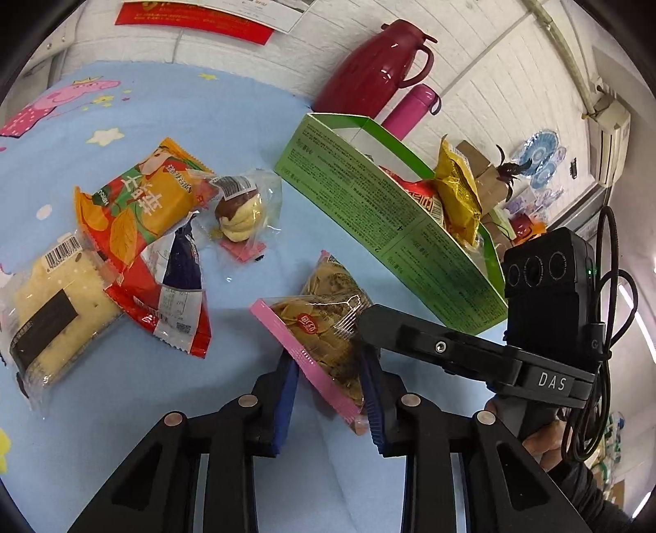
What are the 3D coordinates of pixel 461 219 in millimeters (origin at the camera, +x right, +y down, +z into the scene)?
(135, -71, 226)

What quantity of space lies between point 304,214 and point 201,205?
99mm

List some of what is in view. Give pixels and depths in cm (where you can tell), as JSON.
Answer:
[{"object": "blue tablecloth", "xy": [229, 102], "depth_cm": 27.4}, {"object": "yellow bag", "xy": [456, 192], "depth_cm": 20.9}, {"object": "pink flask", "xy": [409, 106], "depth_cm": 42.8}, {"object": "green cardboard box", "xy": [392, 213], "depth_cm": 20.6}, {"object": "red jug", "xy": [373, 65]}]

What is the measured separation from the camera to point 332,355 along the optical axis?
0.12 m

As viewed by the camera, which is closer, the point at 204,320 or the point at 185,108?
the point at 204,320

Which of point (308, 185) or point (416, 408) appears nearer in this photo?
point (416, 408)

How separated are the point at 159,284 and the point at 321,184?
0.563 ft

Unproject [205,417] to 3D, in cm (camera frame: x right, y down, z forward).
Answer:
(-4.2, 4.4, 7.0)

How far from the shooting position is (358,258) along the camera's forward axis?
0.740ft

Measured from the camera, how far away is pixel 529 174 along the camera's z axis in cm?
86.6

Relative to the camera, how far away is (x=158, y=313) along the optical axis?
97mm

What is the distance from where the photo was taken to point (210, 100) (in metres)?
0.25

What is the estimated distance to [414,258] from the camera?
0.731 feet

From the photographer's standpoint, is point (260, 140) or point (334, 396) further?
point (260, 140)

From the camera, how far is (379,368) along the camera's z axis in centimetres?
10.3

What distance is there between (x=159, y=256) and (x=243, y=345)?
6.5 cm

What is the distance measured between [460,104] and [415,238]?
693 millimetres

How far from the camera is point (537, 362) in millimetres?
73
